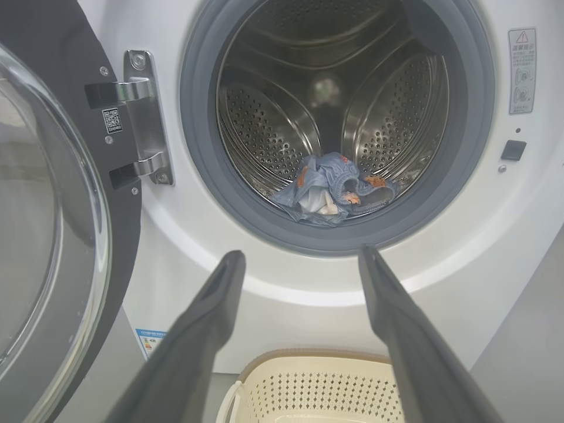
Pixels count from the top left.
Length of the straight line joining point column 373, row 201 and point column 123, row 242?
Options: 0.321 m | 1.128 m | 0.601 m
0.321 m
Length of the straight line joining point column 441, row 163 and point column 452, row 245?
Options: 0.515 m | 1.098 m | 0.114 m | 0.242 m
0.114 m
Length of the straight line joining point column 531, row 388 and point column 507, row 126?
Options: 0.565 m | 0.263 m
0.565 m
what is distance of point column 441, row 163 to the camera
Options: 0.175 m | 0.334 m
0.334 m
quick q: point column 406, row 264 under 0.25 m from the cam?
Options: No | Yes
No
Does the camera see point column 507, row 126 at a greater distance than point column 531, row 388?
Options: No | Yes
No
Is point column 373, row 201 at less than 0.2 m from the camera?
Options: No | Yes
No
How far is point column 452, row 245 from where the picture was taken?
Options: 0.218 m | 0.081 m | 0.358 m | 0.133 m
0.358 m
